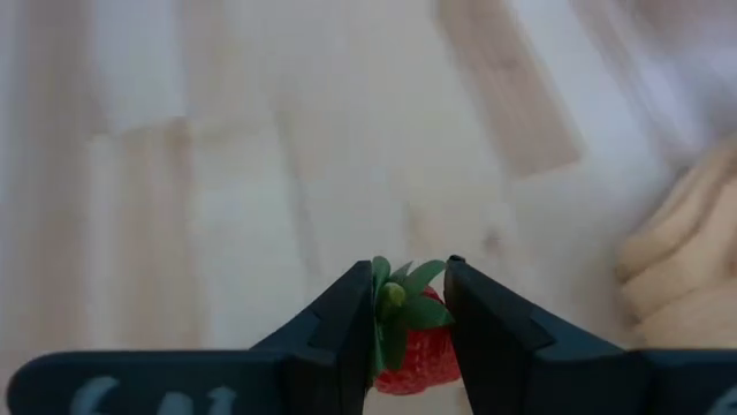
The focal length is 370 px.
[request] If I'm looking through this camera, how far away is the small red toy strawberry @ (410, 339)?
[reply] 0.096m
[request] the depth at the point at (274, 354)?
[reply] 0.036m
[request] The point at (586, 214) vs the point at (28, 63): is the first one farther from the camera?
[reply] No
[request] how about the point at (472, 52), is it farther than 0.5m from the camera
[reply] No
